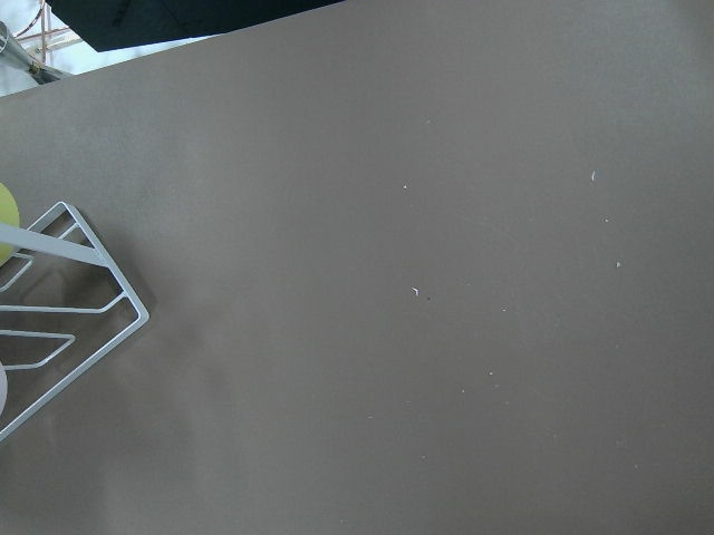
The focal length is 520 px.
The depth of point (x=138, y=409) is 42.9 centimeters.
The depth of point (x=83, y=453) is 43.0 centimeters.
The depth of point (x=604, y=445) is 38.0 centimeters.
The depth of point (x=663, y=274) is 39.0 centimeters.
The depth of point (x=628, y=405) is 38.1 centimeters.
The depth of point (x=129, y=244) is 44.9 centimeters.
